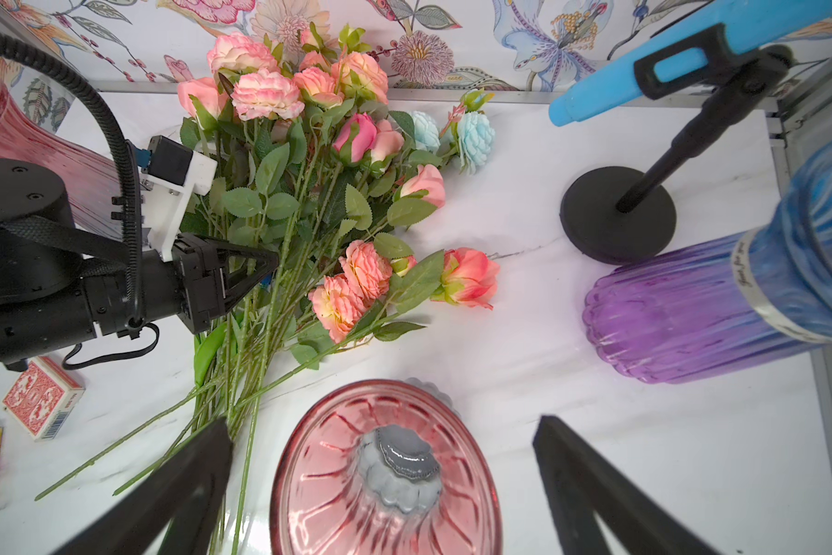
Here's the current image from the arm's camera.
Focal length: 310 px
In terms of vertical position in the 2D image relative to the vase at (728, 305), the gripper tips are further down.
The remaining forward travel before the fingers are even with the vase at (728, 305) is 9.8 centimetres.
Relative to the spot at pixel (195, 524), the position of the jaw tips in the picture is higher.
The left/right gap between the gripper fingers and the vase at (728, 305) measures 21.1 centimetres to the right.
